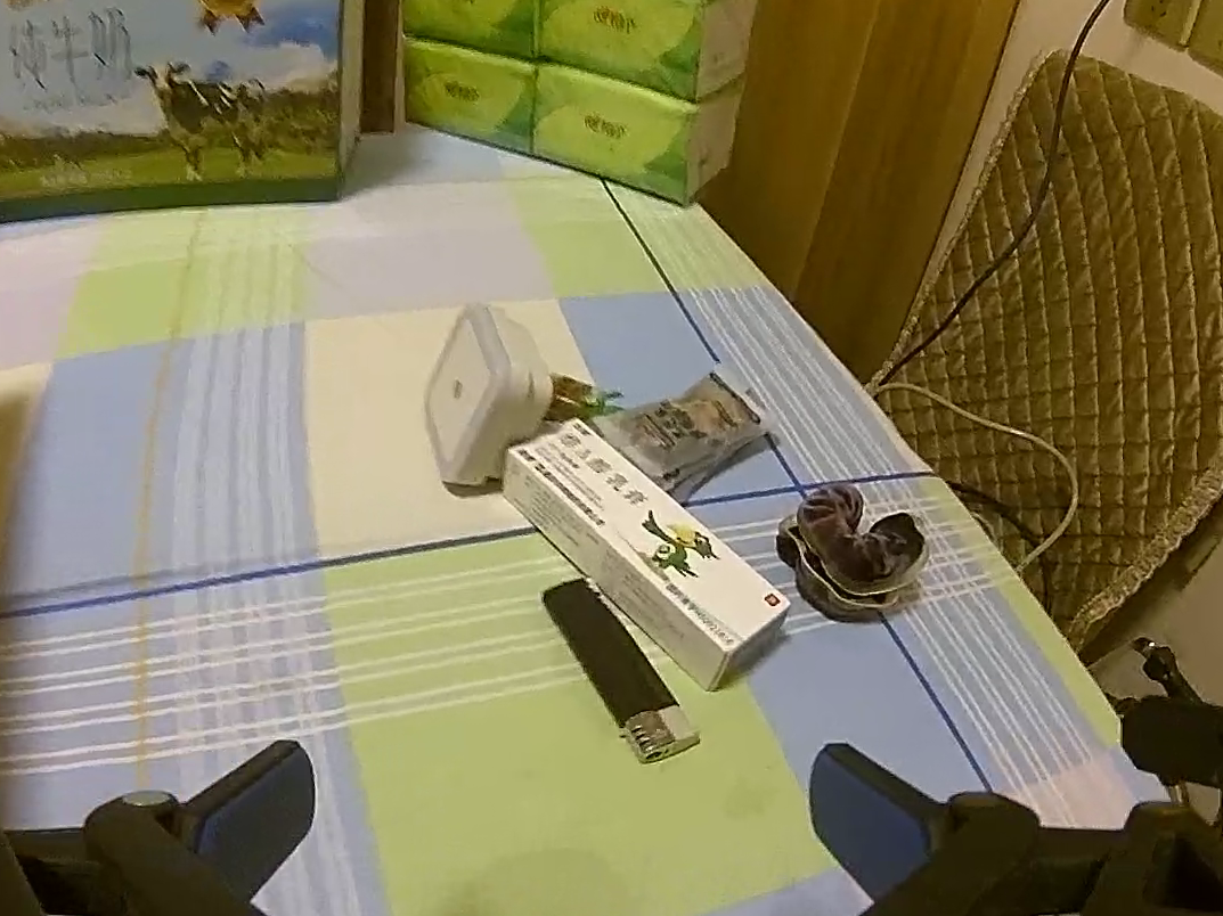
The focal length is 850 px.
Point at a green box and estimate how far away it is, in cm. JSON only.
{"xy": [666, 40], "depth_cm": 50.0}
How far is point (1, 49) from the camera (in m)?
0.399
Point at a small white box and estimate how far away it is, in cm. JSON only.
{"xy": [673, 575], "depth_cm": 31.4}
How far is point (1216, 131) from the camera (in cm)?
50.8
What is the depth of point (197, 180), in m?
0.506
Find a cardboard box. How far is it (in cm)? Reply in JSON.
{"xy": [185, 60], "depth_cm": 44.2}
